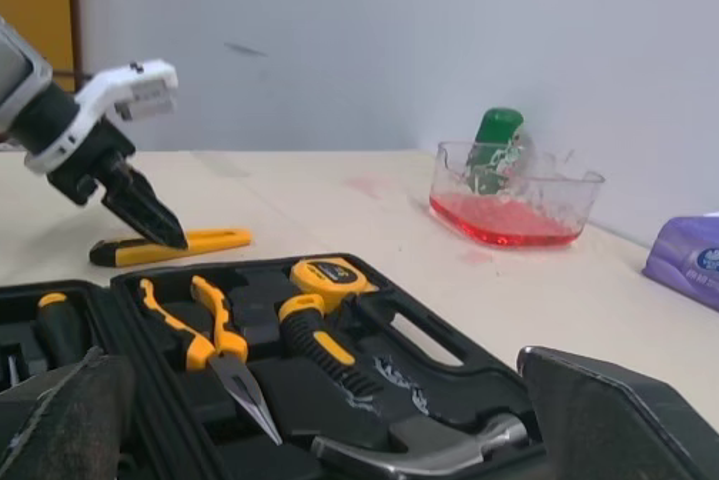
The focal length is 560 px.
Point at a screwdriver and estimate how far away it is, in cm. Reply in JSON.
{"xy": [59, 323], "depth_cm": 30.3}
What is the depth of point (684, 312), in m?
0.485
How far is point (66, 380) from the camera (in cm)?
7.7
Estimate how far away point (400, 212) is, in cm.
64.0
